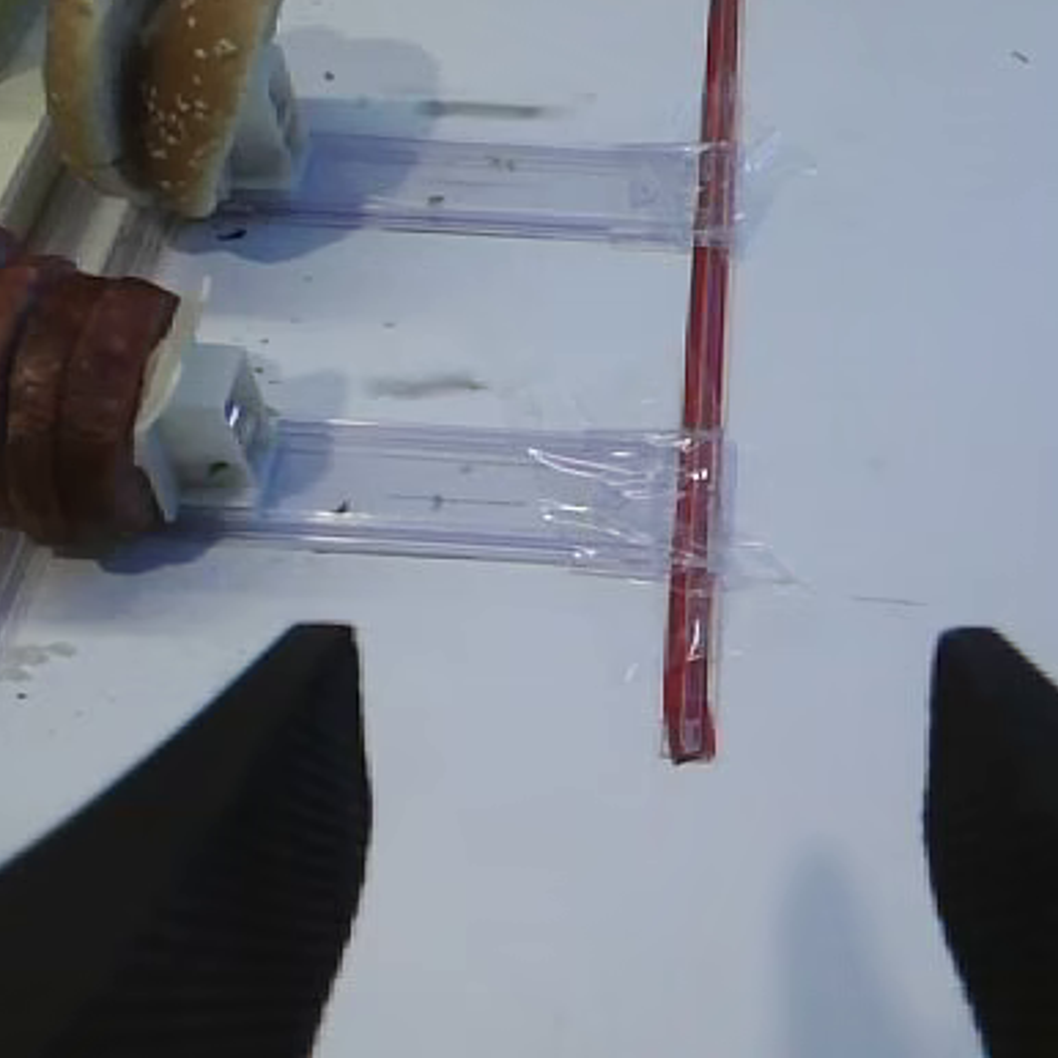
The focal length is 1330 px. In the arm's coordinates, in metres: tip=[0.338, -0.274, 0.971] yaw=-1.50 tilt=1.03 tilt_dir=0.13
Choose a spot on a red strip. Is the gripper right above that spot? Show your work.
Red strip: at (711, 269)
Spot straight below the gripper: below the image
Error right in the image ~ 0.005 m
Error up in the image ~ 0.208 m
Image right, in the arm's axes = (cos(yaw), sin(yaw)) = (cos(-1.50), sin(-1.50)) = (0.071, -0.997)
Image up, in the arm's axes = (-sin(yaw), cos(yaw)) = (0.997, 0.071)
Move = error right * image right + error up * image up = 0.005 * (0.071, -0.997) + 0.208 * (0.997, 0.071) = (0.208, 0.010) m
Goal = tip + move = (0.338, -0.274) + (0.208, 0.010) = (0.546, -0.264) m
Distance to move = sqrt(0.208**2 + 0.010**2) = 0.208 m
Lined up (within 0.02 m)? 0.208 >= 0.02, so no
